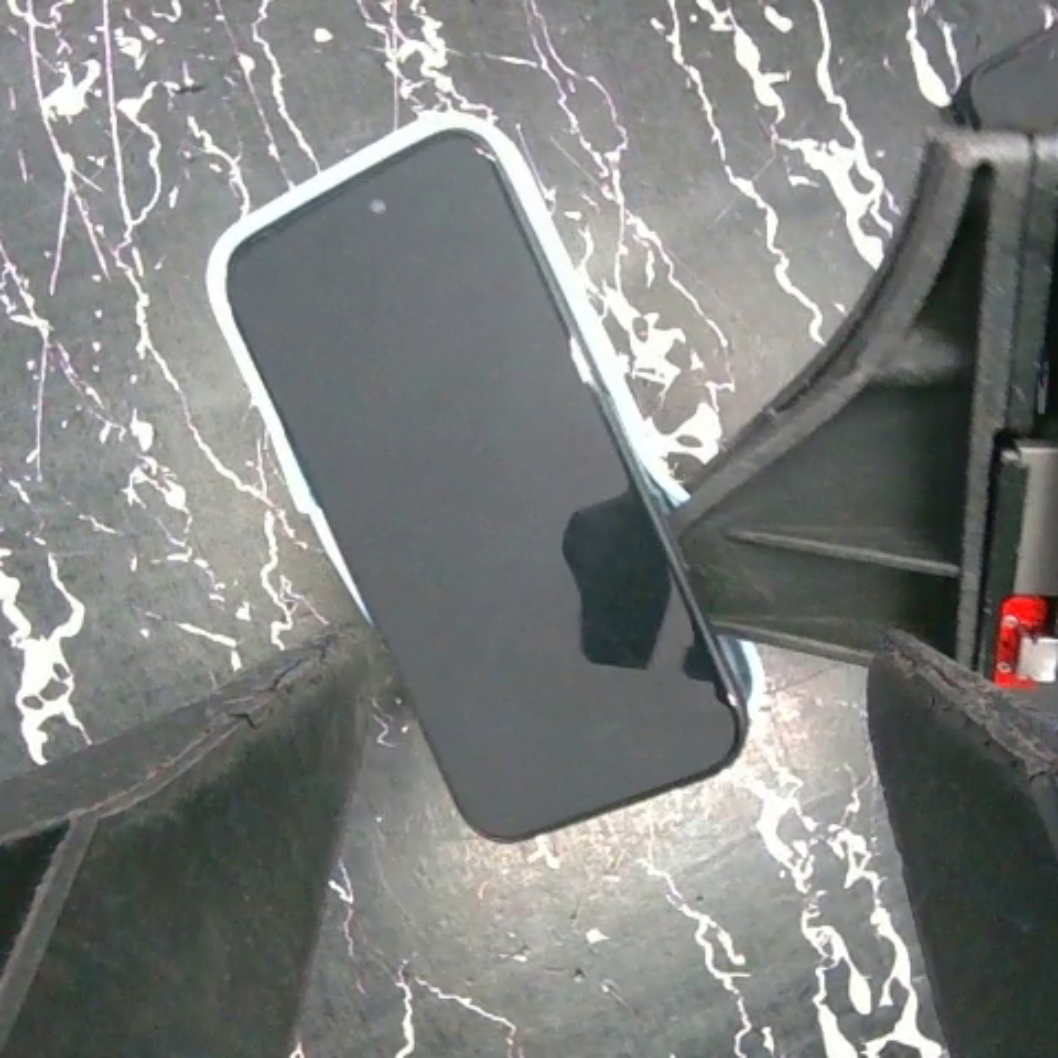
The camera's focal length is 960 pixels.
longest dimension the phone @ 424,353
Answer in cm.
14.8 centimeters.
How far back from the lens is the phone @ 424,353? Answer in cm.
19.7 centimeters.
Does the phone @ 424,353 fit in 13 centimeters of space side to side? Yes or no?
Yes.
